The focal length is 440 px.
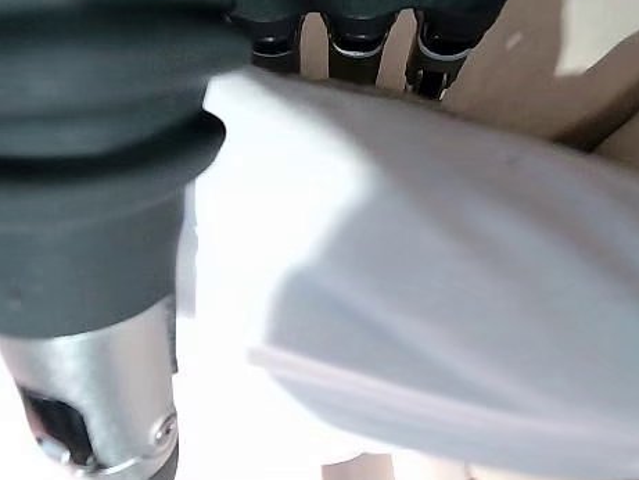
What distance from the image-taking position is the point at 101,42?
10.3 centimetres

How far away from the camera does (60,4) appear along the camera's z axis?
95mm

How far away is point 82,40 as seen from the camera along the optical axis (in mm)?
100

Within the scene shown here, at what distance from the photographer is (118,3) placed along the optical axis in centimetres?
10.3
